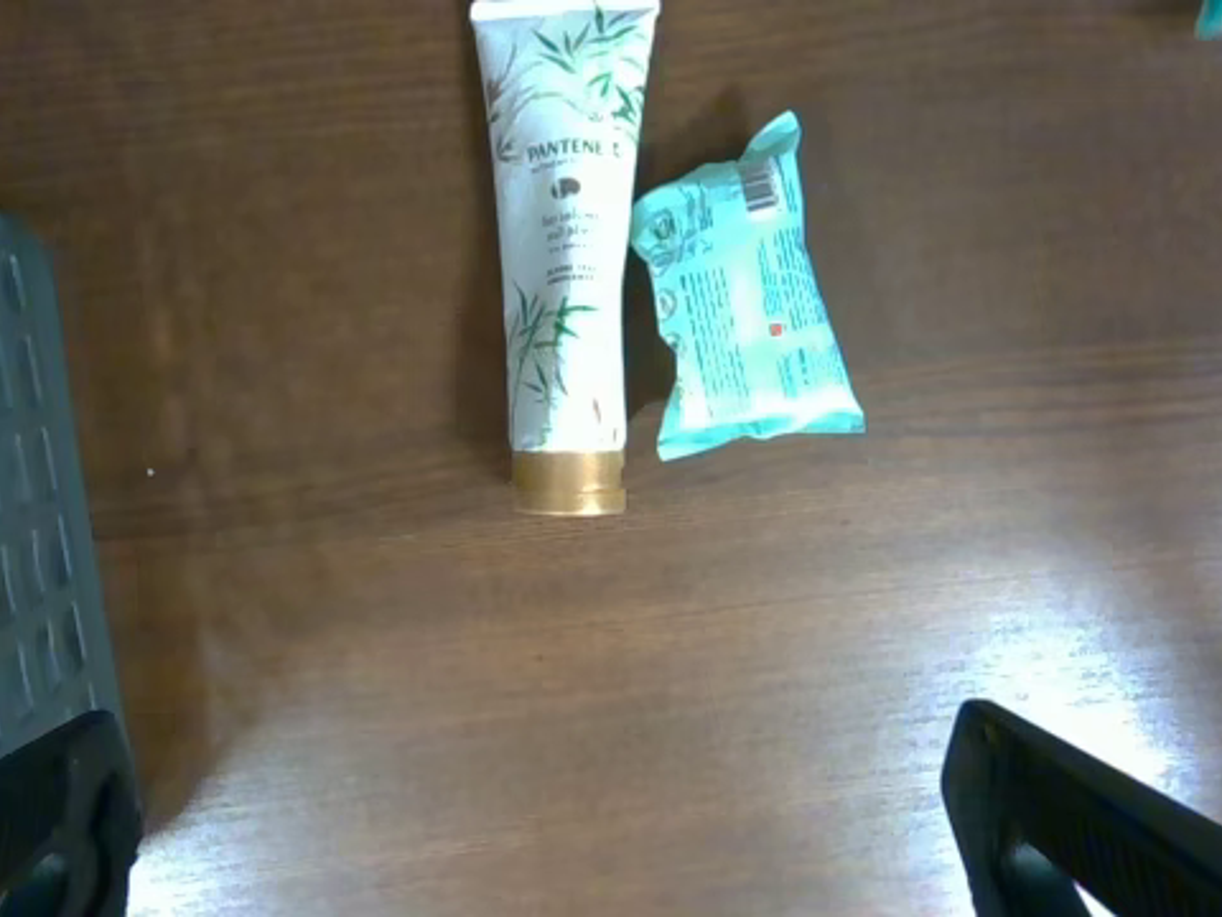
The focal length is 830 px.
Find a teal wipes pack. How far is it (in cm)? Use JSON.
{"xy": [759, 390], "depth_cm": 33.6}
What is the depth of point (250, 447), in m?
0.378
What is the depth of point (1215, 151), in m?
0.361
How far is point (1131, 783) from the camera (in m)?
0.076
